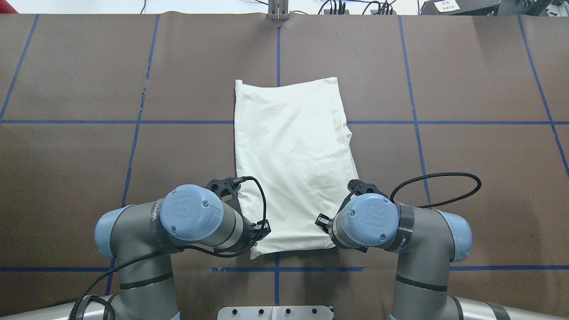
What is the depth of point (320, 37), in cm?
101.4
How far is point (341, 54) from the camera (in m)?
0.982
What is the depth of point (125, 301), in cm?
44.1
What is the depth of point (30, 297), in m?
0.725
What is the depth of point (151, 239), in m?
0.448
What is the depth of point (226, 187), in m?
0.600
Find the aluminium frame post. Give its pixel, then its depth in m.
(278, 10), 0.991 m
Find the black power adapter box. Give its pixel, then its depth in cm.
(437, 7), 110.5 cm
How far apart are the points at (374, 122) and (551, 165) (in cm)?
49.6
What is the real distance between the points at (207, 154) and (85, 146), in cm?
33.9
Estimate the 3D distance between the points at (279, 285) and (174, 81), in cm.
65.9
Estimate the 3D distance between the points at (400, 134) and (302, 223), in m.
0.386
